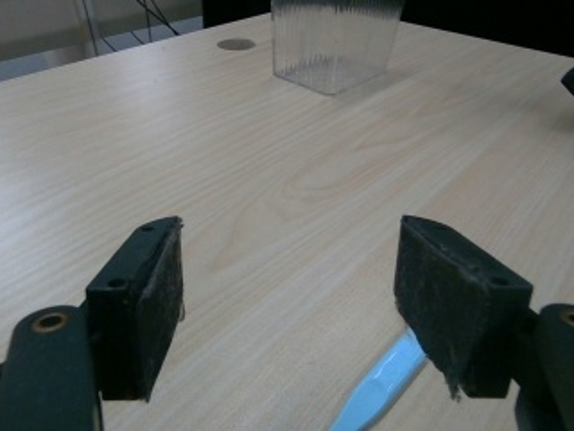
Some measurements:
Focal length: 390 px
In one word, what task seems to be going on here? Picking
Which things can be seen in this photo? A clear plastic container, a light blue handle-like object, black gripper fingers, a table and some cables.
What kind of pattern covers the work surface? Light wood grain
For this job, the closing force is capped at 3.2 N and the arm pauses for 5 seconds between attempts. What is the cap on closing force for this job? 3.2 N
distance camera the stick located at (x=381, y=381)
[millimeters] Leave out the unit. 160
